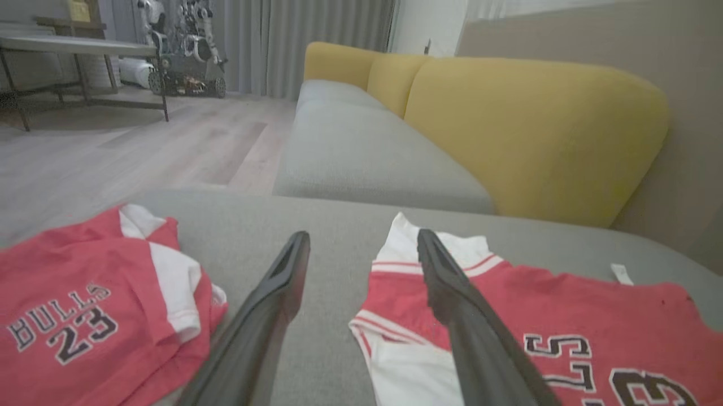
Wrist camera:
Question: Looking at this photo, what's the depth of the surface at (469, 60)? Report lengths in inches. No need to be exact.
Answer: 42in

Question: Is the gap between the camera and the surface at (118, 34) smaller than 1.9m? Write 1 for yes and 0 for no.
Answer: 0

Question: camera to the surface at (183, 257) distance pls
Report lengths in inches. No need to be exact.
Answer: 10in

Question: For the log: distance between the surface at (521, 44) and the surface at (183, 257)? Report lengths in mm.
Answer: 1473mm

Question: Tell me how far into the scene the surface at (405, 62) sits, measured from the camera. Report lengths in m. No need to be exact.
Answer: 1.68m

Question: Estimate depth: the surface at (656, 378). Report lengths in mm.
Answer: 235mm

